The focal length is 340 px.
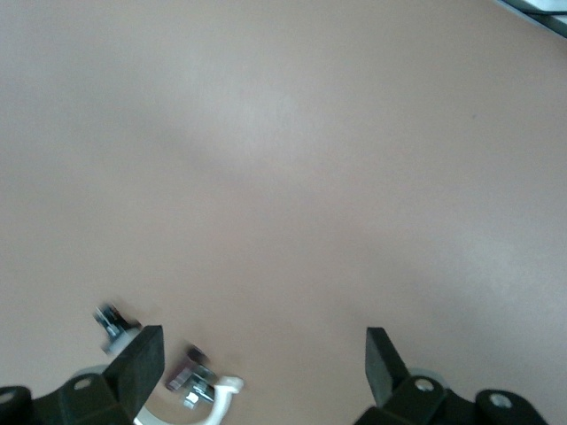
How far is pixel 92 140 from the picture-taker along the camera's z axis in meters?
0.495

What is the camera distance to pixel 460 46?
1.315ft

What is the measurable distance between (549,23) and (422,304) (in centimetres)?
35.0

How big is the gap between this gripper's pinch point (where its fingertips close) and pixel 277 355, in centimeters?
33.4

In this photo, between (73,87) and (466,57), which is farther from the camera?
(73,87)

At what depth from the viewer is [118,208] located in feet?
1.631

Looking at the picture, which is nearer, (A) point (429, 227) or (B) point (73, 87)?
(A) point (429, 227)

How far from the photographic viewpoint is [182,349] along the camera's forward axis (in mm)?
497

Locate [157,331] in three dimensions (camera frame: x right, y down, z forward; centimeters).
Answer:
(-5.4, 4.9, 14.4)

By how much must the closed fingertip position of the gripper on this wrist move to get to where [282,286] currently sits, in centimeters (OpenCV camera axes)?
(0.5, 3.2, 29.9)

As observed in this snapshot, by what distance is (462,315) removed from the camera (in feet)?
1.395

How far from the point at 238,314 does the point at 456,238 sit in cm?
30.2

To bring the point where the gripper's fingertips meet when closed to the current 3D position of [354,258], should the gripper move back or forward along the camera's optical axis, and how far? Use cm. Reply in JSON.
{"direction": "forward", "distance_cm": 27.9}

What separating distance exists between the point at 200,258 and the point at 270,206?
125 millimetres

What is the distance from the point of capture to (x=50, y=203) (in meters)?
0.516

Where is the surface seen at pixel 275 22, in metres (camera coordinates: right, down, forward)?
(-0.014, -0.248, 0.437)

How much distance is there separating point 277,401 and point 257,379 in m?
0.042

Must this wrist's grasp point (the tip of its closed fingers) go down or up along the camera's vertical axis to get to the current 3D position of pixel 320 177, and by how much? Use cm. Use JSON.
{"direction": "up", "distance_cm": 11.2}

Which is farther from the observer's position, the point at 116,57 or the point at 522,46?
the point at 116,57

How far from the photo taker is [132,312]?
19.97 inches

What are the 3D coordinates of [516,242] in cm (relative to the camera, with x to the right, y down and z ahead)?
(27.5, 3.1, 40.8)

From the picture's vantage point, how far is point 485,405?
9.5cm

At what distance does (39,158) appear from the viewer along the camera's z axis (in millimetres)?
513

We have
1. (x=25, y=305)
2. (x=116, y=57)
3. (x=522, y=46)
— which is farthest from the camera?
(x=25, y=305)

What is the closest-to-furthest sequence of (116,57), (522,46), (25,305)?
(522,46) → (116,57) → (25,305)

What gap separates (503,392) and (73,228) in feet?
1.855

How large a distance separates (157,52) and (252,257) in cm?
30.9
